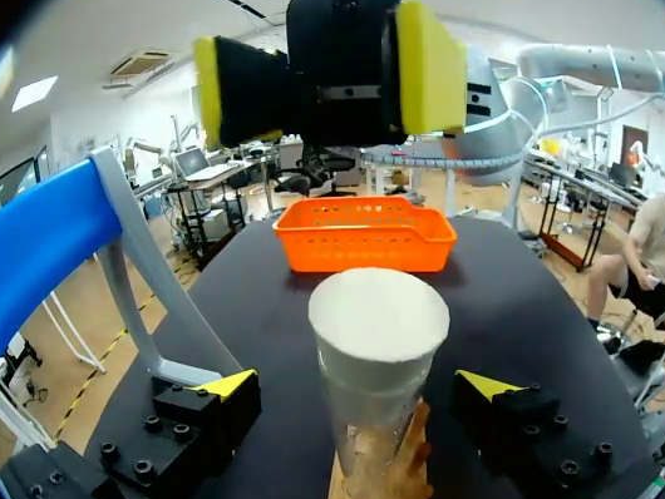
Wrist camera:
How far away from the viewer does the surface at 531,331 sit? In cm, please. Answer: 27 centimetres.
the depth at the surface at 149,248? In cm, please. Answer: 17 centimetres.
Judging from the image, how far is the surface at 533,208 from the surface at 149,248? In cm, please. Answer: 398 centimetres.
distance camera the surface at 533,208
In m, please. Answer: 2.86 metres.
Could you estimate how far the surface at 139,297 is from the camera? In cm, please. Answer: 181 centimetres.
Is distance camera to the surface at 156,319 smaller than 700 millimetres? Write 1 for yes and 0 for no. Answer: 0
